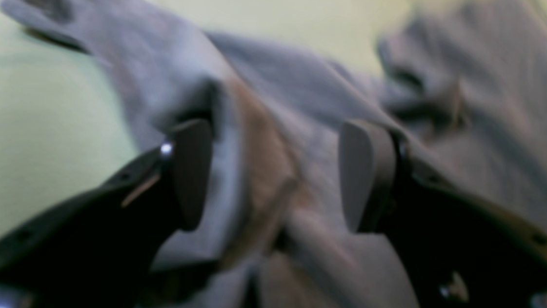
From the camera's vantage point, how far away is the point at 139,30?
25.0cm

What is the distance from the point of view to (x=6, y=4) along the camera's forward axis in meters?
0.270

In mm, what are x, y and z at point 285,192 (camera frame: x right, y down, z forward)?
(9, 28, 191)

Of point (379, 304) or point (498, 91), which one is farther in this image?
point (498, 91)

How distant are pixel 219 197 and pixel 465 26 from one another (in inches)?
10.36

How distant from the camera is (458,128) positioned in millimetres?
208

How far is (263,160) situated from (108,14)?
22.0 cm

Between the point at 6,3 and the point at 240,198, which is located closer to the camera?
the point at 240,198

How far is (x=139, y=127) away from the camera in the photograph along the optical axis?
0.716 ft

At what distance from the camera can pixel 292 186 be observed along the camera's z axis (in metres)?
0.193

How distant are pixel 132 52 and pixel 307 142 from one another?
181mm

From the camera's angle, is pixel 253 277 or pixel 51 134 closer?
pixel 253 277

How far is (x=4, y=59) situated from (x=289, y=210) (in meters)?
0.301

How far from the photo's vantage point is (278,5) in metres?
0.253

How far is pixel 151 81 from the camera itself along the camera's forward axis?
231 mm

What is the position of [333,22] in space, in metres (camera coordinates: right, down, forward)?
(0.055, -0.122, 0.244)

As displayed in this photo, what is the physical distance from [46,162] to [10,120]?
0.058m

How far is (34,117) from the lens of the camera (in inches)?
8.83

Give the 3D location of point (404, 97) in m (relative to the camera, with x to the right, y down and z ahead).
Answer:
(0.105, -0.045, 0.209)

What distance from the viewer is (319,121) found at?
0.211m

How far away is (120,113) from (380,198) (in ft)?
0.721
